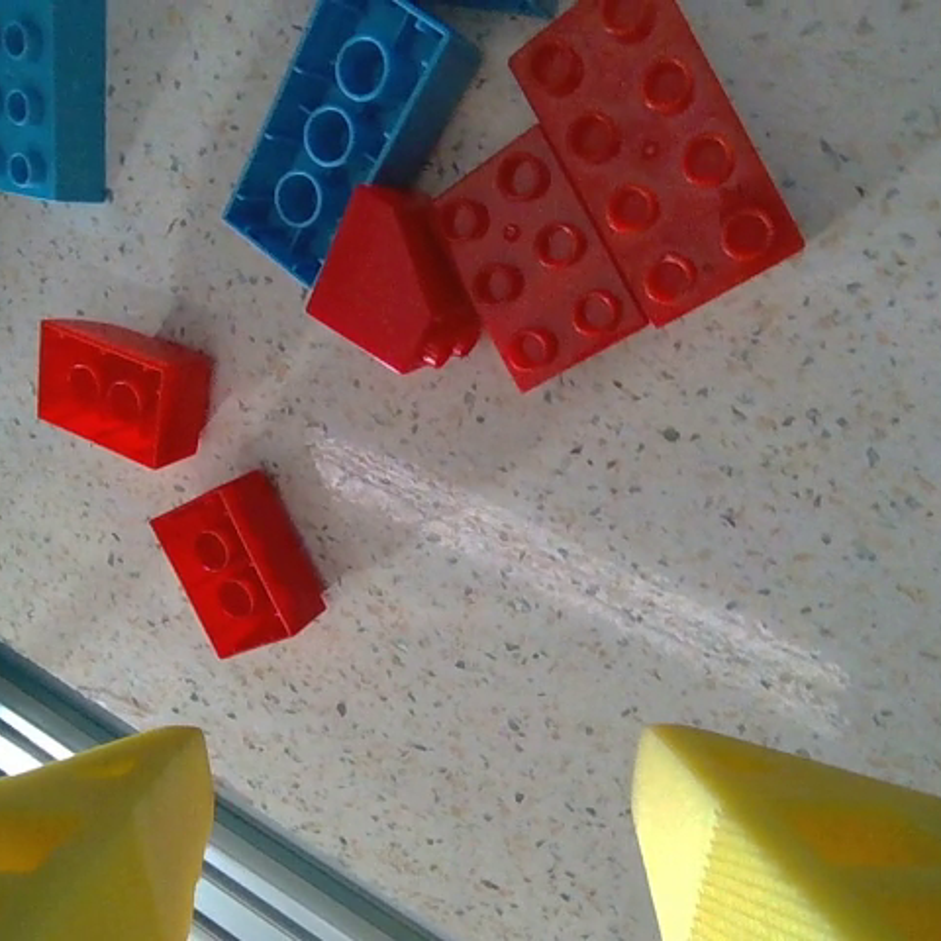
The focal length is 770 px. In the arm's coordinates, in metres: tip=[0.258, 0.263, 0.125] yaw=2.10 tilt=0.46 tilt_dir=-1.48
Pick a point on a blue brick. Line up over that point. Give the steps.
Blue brick: at (377, 77)
Where the gripper would land: (603, 502)
Gap right in the image: about -0.051 m
Gap up in the image: about 0.099 m
Image right, in the arm's axes = (cos(yaw), sin(yaw)) = (cos(2.10), sin(2.10)) = (-0.505, 0.863)
Image up, in the arm's axes = (-sin(yaw), cos(yaw)) = (-0.863, -0.505)
Move = gap right * image right + gap up * image up = -0.051 * (-0.505, 0.863) + 0.099 * (-0.863, -0.505) = (-0.060, -0.094) m
Goal = tip + move = (0.258, 0.263) + (-0.060, -0.094) = (0.198, 0.169) m
Length of the move = sqrt((-0.060)^2 + (-0.094)^2) = 0.112 m
Lined up already (within 0.02 m)? 0.112 >= 0.02, so no
